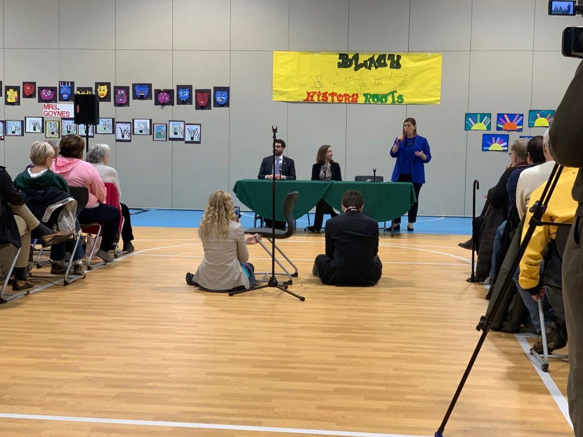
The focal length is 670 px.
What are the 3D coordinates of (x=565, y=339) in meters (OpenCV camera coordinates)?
(1.69, 0.75, 4.16)

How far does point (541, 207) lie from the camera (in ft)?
8.02

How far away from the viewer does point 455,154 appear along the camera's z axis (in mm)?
13230

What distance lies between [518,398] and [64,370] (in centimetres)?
246

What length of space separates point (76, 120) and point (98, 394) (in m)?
8.05

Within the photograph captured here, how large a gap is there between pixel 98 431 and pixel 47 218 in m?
3.61

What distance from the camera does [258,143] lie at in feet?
44.7

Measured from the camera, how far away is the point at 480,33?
1303 centimetres

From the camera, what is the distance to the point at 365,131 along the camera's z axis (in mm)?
13333

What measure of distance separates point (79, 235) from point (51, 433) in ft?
12.8

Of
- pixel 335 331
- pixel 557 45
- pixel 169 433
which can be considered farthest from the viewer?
pixel 557 45

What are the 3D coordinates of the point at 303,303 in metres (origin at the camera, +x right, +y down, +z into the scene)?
(0.10, 0.72, 5.70)

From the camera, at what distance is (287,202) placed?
6496mm

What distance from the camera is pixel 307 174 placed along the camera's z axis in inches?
538

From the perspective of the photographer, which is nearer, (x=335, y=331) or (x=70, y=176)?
(x=335, y=331)

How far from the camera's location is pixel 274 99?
13.5 metres

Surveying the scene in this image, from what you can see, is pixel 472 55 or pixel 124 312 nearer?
pixel 124 312

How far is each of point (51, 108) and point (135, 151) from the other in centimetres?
194

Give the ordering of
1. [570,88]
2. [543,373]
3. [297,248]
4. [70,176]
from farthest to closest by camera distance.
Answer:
[297,248]
[70,176]
[543,373]
[570,88]

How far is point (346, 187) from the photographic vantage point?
10.1 metres

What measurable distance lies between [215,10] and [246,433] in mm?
11797

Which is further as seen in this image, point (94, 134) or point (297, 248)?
point (94, 134)

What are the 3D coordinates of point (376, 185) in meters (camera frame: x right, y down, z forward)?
(1.26, -0.50, 10.00)
